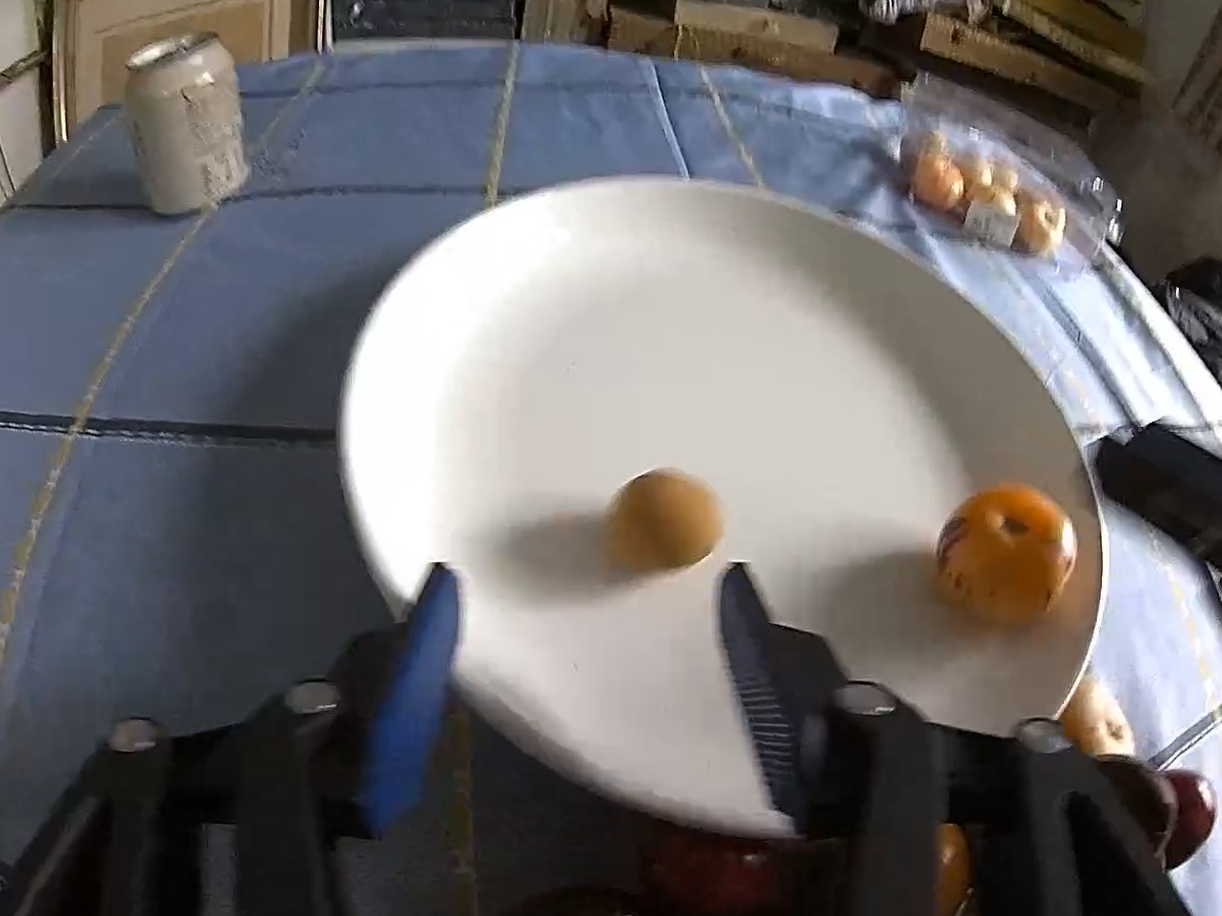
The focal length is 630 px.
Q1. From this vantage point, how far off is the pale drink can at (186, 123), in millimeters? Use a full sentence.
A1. The z-distance from the camera to the pale drink can at (186, 123) is 242 mm.

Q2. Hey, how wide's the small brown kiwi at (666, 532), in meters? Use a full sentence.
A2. The small brown kiwi at (666, 532) has a width of 0.030 m.

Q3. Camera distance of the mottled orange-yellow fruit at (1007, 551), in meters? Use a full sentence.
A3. Measured from the camera, the mottled orange-yellow fruit at (1007, 551) is 0.148 m away.

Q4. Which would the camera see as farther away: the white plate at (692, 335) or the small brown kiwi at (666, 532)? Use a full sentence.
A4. Of the white plate at (692, 335) and the small brown kiwi at (666, 532), the one sitting further away is the white plate.

